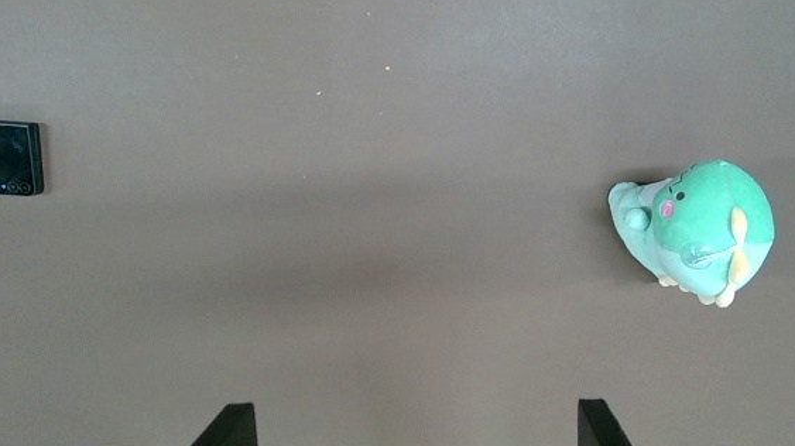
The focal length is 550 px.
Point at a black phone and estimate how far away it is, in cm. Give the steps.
Position in the image: (19, 139)
Edges: (21, 123), (21, 195)
Size in the image = 195 − 123 = 72 px
Real size ≈ 8.2 cm
Distance = focal length × real size ÷ size in the image = 550 × 8.2 ÷ 72 = 62.6 cm
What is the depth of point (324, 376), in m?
0.687
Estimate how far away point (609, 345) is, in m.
0.681
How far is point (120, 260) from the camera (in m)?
0.654
